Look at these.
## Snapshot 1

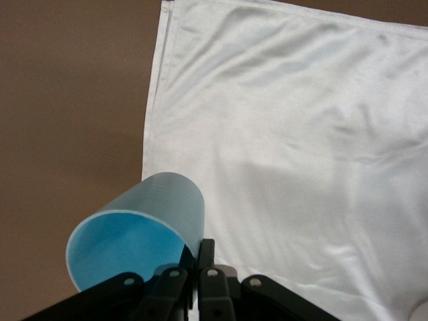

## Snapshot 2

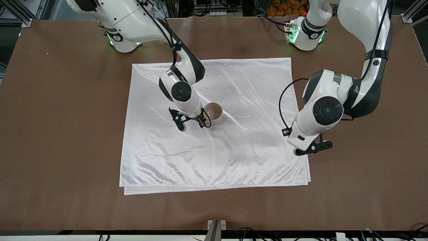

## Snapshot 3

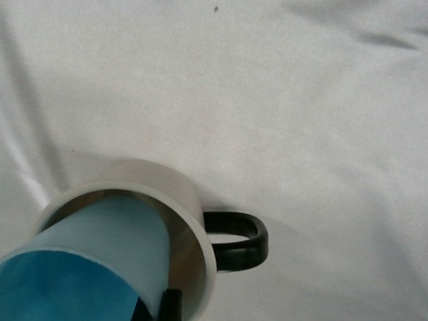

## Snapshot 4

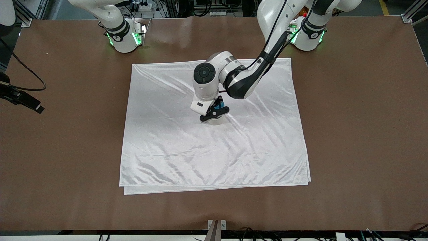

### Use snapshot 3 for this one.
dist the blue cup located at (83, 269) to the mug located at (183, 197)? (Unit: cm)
7.1

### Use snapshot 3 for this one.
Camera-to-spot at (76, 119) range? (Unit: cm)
23.9

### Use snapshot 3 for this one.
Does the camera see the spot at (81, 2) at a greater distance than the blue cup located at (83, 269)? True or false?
True

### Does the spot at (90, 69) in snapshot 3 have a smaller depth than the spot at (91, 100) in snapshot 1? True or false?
True

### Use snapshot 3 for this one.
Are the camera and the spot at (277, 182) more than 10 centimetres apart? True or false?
True

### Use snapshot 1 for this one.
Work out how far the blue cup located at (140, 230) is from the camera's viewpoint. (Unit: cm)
20.3

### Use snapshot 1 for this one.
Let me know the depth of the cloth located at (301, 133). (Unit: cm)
32.4

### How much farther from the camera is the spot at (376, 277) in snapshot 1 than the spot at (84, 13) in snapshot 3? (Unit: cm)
12.5

